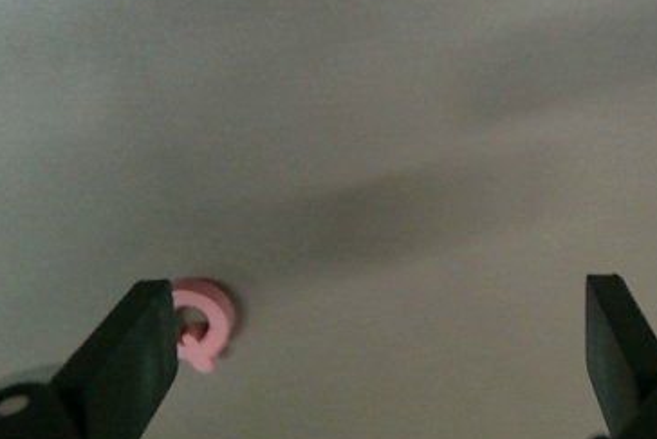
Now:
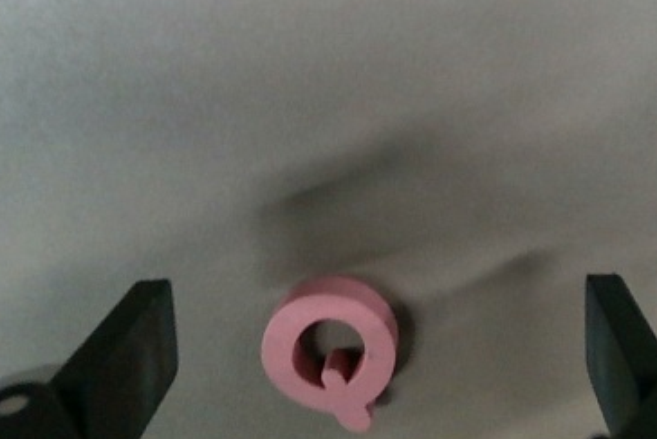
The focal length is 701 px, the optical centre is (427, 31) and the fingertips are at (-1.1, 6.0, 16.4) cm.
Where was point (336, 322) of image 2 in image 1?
[192, 307]
